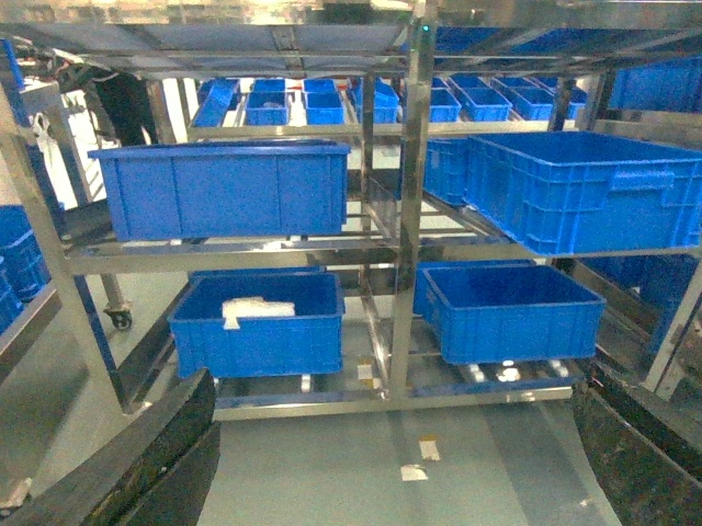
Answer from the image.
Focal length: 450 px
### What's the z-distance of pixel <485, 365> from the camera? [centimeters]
132.2 centimeters, roughly.

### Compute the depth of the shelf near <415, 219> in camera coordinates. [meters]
The camera is 0.826 meters from the shelf near <415, 219>.

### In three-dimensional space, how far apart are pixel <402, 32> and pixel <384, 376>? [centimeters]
Estimated: 81.6 centimeters.

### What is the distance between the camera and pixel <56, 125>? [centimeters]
Roughly 130.6 centimeters.

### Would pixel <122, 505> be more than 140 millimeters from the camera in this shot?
No

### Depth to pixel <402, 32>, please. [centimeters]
That's 77.4 centimeters.

